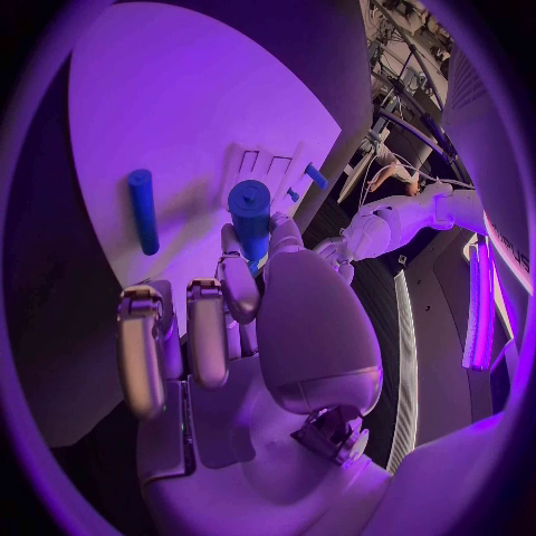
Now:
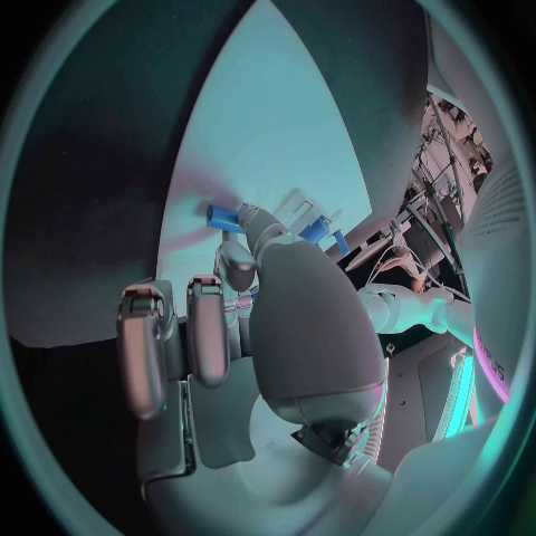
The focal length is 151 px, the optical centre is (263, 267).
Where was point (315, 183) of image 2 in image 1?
[253, 126]
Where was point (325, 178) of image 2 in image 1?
[263, 114]
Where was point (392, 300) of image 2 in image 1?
[390, 214]
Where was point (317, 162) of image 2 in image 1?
[243, 101]
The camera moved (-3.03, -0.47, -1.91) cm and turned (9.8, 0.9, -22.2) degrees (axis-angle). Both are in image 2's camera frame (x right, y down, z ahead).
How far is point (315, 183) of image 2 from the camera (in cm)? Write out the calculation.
In image 1: (253, 126)
Lens distortion: too large to triangulate
Depth ≈ 14.3 cm
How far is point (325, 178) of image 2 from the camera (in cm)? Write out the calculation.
In image 1: (263, 114)
Lens distortion: too large to triangulate
Depth ≈ 14.1 cm
